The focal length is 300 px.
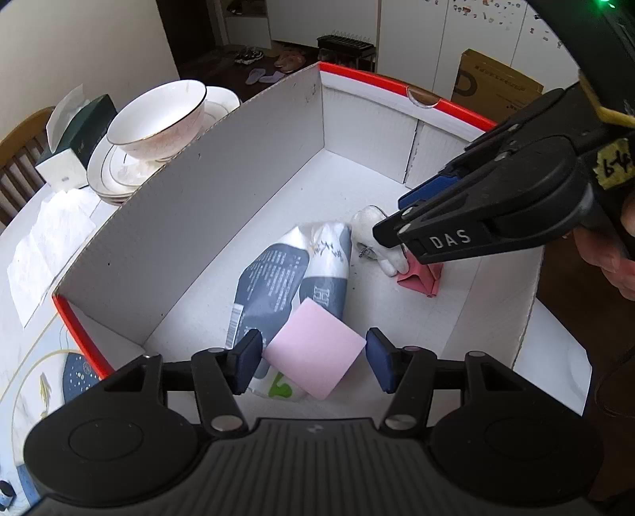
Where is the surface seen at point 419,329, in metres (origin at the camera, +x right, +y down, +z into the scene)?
(0.082, 0.051, 0.218)

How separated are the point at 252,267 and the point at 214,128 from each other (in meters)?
0.105

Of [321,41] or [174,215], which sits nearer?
[174,215]

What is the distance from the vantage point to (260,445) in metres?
0.052

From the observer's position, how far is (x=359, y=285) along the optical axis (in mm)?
239

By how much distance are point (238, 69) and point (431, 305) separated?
2.524m

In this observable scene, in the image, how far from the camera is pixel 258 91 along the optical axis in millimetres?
1797

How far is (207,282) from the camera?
0.245 m

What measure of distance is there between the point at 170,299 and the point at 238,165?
123 millimetres

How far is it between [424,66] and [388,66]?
263mm

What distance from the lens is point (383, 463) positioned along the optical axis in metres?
0.047

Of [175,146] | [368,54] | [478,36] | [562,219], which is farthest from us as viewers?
[368,54]

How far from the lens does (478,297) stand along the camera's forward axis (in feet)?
0.644

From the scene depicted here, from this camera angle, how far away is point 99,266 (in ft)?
0.495

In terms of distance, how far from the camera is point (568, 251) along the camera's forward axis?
1.080 meters

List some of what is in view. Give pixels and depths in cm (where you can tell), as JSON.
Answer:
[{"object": "white bowl", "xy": [159, 115], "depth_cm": 27.5}, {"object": "dark green tissue box", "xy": [83, 127], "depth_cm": 29.1}, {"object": "white plush keychain toy", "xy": [369, 228]}, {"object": "pink sticky-note block", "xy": [314, 349], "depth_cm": 14.9}]

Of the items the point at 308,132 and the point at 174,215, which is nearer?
the point at 174,215

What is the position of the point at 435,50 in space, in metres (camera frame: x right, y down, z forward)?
(0.690, -1.222, 1.268)
